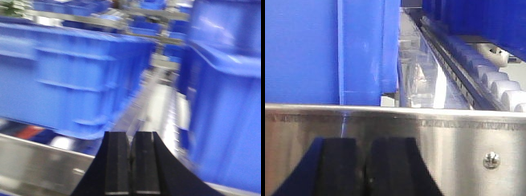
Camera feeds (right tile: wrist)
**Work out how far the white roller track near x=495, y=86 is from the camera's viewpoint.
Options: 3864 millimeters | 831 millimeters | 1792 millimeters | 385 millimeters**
385 millimeters

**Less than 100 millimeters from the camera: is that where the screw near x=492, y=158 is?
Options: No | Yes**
No

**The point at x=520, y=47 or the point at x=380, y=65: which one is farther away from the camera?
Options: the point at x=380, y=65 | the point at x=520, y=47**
the point at x=520, y=47

